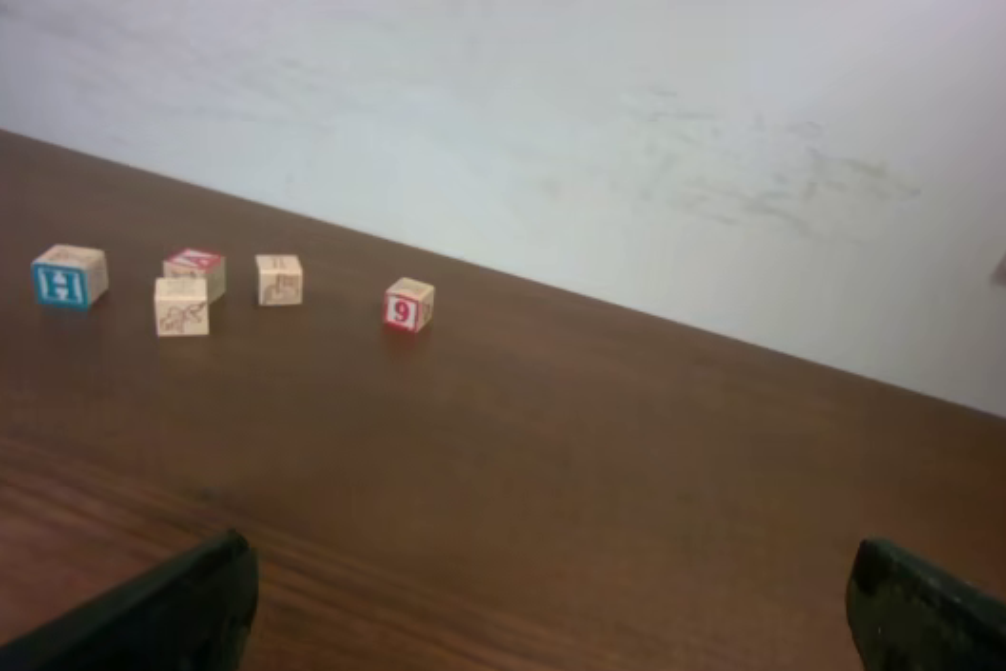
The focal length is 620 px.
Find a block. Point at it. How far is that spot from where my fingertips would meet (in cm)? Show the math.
Where the fingertips would meet: at (548, 567), depth ≈ 9.5 cm
Block: at (71, 267), depth ≈ 40.4 cm
Forward = object depth - fingertip depth = 40.4 - 9.5 = 30.9 cm
Right of the fingertips ≈ -31.6 cm
Down from the fingertips ≈ -8.3 cm
Distance = √(forward² + right² + down²) = √(30.9² + (-31.6)² + (-8.3)²) = 45.0 cm
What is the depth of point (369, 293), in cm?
53.3
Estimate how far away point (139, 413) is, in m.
0.345
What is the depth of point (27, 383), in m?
0.345
